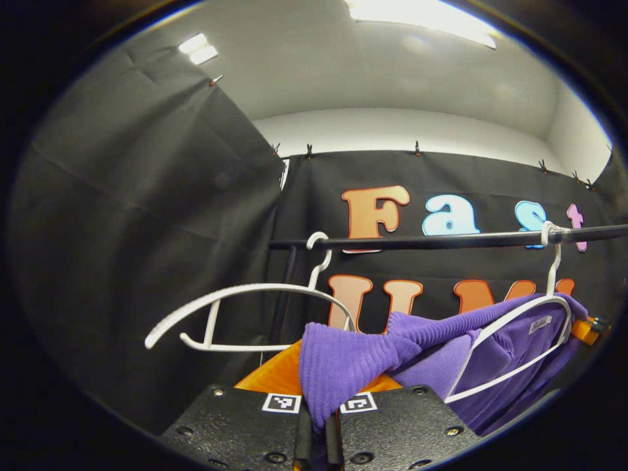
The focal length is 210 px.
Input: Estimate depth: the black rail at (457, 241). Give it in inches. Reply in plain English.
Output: 7.6 in or so.
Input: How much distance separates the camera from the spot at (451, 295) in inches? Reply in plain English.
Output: I'd say 22.2 in.
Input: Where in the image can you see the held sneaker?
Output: This photo doesn't show any held sneaker.
